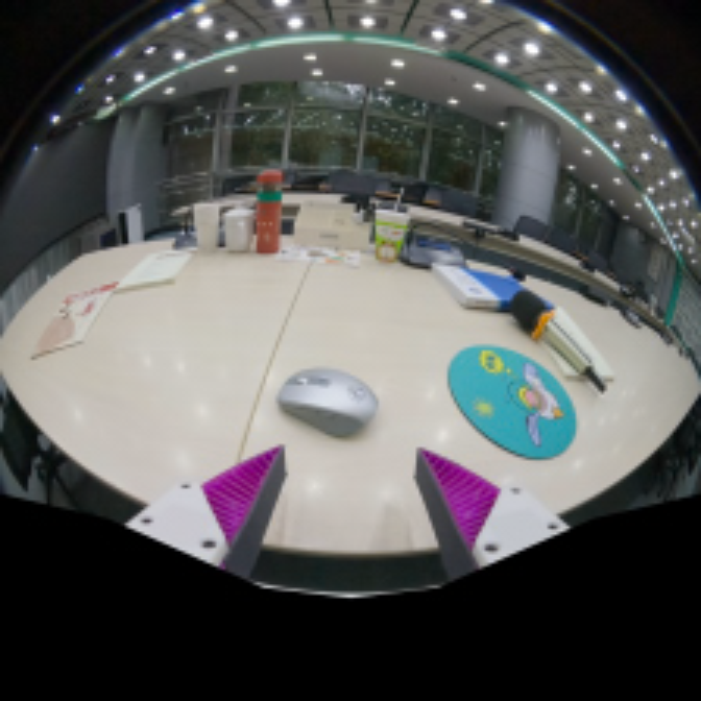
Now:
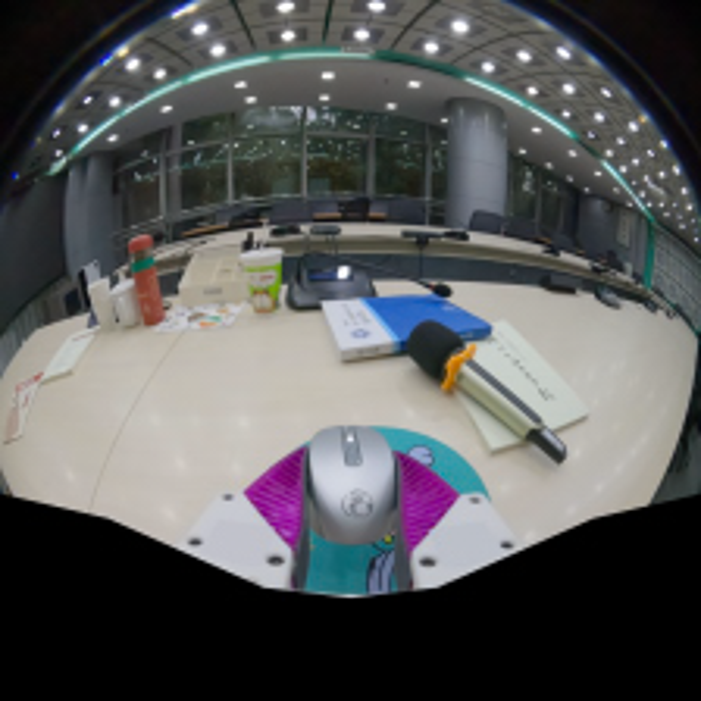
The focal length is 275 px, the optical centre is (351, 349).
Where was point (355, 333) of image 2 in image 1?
[471, 289]
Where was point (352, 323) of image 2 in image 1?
[465, 282]
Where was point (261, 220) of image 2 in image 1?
[322, 187]
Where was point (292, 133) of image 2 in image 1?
[350, 109]
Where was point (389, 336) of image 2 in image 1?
[494, 296]
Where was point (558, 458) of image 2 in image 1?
[601, 389]
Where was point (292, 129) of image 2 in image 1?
[351, 107]
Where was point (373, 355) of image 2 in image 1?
[485, 306]
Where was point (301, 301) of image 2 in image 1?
[415, 260]
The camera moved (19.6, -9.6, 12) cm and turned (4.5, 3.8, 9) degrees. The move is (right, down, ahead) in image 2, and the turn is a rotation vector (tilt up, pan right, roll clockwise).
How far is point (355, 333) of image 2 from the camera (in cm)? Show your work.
Match in image 1: (471, 289)
Lens distortion: too large to triangulate
Estimated depth ≈ 45.3 cm
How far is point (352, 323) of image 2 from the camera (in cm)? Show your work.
Match in image 1: (465, 282)
Lens distortion: too large to triangulate
Estimated depth ≈ 48.4 cm
